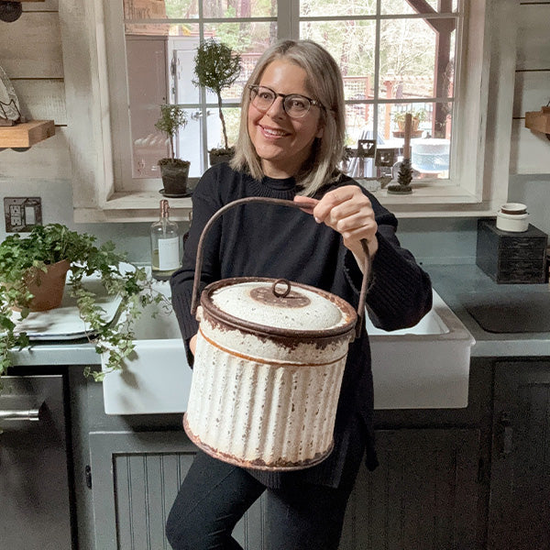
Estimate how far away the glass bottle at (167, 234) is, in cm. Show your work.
Endpoints: (164, 198), (166, 278)
True size ≈ 22.4 cm
Apparent size = sqrt((166 - 164)^2 + (278 - 198)^2) = 80 px
Focal length ≈ 800 px
Depth = focal length * true size / apparent size = 800 * 22.4 / 80 = 224.0 cm
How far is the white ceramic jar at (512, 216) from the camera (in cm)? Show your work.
Endpoints: (496, 219), (528, 219)
True size ≈ 9.3 cm
Apparent size = 528 - 496 = 32 px
Depth = focal length * true size / apparent size = 800 * 9.3 / 32 = 232.5 cm
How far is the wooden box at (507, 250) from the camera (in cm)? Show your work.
Endpoints: (475, 250), (546, 250)
True size ≈ 19.8 cm
Apparent size = 546 - 475 = 71 px
Depth = focal length * true size / apparent size = 800 * 19.8 / 71 = 223.1 cm
